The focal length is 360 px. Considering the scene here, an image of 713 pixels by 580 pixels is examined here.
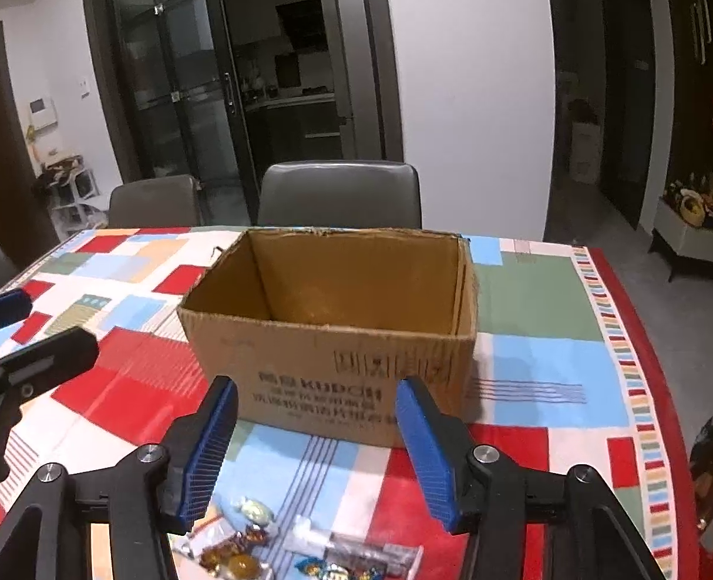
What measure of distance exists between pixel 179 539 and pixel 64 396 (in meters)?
0.302

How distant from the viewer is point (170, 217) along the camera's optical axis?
85.6 centimetres

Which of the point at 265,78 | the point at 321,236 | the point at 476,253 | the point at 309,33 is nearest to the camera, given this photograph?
the point at 321,236

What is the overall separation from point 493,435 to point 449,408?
101 mm

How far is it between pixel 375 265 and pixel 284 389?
0.156 meters

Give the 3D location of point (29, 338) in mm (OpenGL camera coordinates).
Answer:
(-631, -99, -486)

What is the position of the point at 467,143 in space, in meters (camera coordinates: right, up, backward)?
(0.430, 0.546, -1.244)

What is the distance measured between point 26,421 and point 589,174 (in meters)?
3.864

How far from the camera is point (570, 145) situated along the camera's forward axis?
2.788 m

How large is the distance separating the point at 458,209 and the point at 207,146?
4.104 feet

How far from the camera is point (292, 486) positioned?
0.291 metres

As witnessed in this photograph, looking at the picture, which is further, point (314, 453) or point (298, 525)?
point (314, 453)

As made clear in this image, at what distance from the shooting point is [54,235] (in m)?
1.733

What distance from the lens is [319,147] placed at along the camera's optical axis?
335.0 cm

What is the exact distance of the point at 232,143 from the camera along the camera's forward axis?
1.542 m

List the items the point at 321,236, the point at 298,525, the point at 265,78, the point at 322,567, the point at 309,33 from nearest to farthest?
the point at 322,567, the point at 298,525, the point at 321,236, the point at 309,33, the point at 265,78

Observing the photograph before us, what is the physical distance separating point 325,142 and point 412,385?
3.531 metres

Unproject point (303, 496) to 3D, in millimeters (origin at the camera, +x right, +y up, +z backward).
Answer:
(-43, -184, -284)

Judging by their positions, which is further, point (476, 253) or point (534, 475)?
point (476, 253)

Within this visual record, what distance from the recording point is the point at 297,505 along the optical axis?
27.5cm

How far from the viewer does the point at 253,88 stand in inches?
130.69

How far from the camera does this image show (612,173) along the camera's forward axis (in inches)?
98.10

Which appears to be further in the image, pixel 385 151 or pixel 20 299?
pixel 385 151
